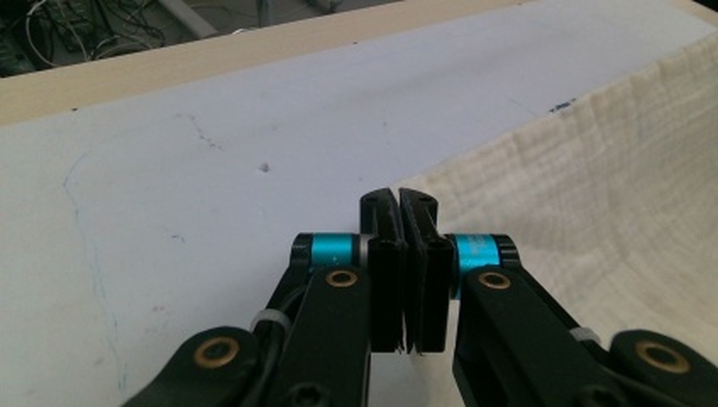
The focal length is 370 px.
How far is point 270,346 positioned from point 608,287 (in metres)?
0.199

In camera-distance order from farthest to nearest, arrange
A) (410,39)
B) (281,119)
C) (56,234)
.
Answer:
1. (410,39)
2. (281,119)
3. (56,234)

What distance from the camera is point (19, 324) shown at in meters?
0.146

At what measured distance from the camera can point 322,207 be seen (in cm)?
19.8

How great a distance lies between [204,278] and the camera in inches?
6.57

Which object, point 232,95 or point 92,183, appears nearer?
point 92,183

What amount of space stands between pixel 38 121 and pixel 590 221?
325 millimetres

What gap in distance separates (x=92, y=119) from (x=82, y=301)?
117 millimetres

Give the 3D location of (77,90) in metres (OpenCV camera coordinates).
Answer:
(-0.180, -0.072, 0.232)

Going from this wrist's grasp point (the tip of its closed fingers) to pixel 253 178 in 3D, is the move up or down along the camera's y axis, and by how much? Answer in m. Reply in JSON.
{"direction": "up", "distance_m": 0.021}

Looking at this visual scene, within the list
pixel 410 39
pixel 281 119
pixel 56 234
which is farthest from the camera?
pixel 410 39

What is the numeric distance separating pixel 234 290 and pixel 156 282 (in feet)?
0.113

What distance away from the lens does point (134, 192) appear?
190 millimetres

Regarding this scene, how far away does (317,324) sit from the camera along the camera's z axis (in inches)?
2.38

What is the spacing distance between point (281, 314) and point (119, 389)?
0.112m

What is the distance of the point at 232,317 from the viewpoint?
0.158 meters

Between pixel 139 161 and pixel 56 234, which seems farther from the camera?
pixel 139 161

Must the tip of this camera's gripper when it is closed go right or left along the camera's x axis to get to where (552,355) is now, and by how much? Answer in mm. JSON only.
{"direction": "right", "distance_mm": 19}

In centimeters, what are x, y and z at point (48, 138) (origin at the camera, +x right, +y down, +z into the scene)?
(-17.4, -3.7, 20.4)

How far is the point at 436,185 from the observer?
0.184 metres

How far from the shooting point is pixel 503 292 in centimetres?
6.9

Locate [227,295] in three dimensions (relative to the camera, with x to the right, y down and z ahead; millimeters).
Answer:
(-59, 41, 163)

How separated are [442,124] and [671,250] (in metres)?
0.155

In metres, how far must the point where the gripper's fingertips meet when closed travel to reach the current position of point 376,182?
0.102

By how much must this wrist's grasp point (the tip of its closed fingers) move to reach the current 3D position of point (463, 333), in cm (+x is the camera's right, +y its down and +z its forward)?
(1.2, 1.9, -3.7)

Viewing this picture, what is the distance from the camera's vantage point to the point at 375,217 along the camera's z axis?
0.318ft

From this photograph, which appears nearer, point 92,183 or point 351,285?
point 351,285
